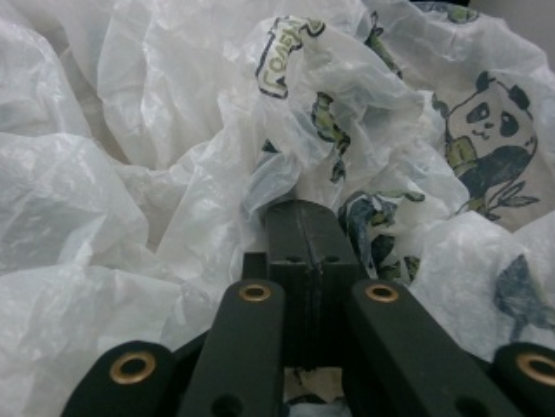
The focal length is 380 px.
The estimated depth of the bag located at (158, 131) from the camera is 17.9cm.
The estimated depth of point (486, 278) from the camera is 11.9cm.
The estimated depth of point (385, 235) from the camera is 13.8cm.
The estimated depth of point (519, 28) from the camera is 146.8cm.
